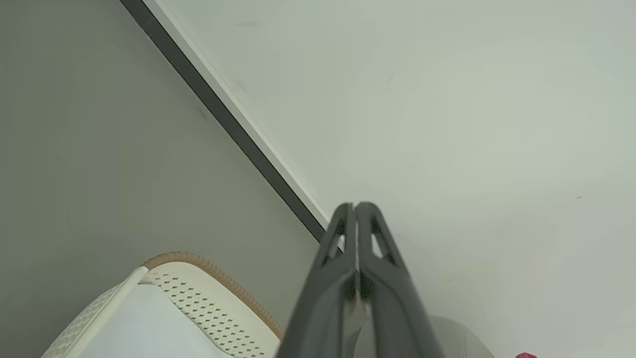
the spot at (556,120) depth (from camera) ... 597 millimeters
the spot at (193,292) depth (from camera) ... 469 millimeters
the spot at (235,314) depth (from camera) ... 488 millimeters
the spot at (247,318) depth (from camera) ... 491 millimeters
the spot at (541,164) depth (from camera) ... 648 millimeters
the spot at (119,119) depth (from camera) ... 585 millimeters
